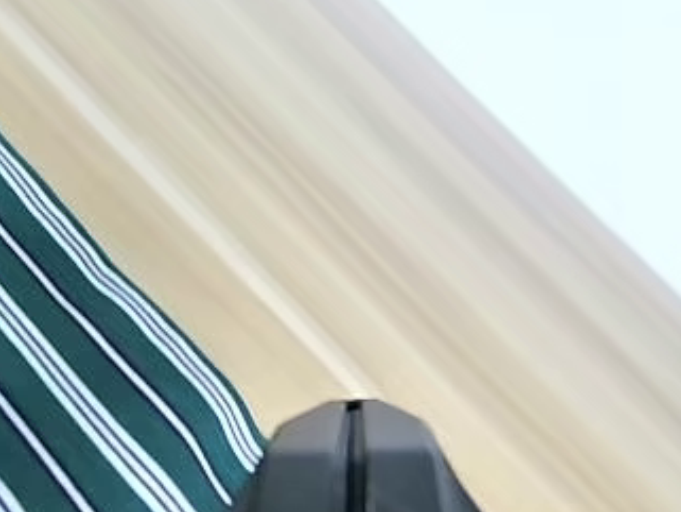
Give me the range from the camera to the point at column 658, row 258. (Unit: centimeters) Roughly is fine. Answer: 57 centimeters.
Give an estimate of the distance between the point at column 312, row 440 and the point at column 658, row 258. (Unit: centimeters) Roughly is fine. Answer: Best guess: 57 centimeters.
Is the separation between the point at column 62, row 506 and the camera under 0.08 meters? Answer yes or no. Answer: no
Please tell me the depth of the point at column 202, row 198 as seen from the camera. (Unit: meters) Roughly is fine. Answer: The depth is 0.28 meters.
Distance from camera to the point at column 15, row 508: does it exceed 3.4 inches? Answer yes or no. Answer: yes
